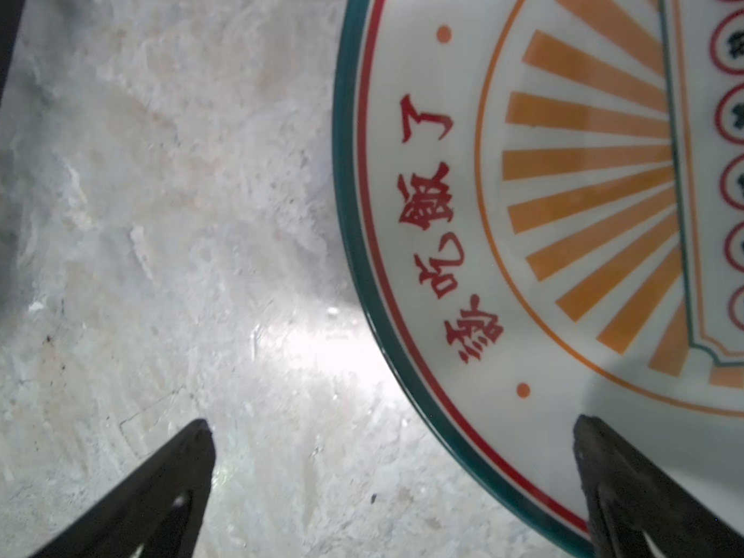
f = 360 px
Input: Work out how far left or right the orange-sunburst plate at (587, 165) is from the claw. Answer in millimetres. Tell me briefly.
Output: Something like 50 mm to the right.
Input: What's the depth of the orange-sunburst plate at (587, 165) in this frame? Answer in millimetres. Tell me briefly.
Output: It's roughly 91 mm from the lens.
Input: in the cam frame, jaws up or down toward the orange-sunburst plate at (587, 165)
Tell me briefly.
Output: Up, in the image.
